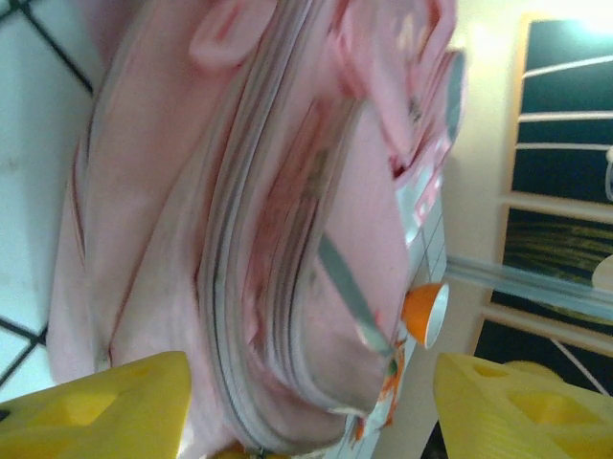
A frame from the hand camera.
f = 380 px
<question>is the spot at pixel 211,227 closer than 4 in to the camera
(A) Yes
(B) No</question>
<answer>B</answer>
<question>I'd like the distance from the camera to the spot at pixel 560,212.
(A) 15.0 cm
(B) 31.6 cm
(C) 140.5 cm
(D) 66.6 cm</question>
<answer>D</answer>
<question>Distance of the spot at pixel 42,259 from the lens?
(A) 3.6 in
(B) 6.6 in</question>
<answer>B</answer>
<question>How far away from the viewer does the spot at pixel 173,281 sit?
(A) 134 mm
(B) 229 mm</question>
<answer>A</answer>
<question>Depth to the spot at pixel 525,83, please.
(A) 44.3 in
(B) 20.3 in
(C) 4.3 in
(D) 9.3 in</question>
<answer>B</answer>
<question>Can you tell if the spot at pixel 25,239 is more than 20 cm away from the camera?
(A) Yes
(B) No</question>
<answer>B</answer>
